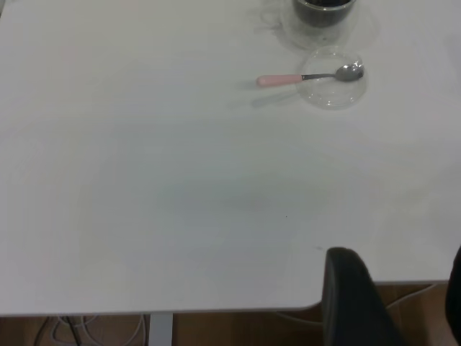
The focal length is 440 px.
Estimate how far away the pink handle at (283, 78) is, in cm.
56.7
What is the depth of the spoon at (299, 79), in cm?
55.5
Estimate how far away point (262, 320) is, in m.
1.19
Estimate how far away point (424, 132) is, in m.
0.53
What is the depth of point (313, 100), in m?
0.55
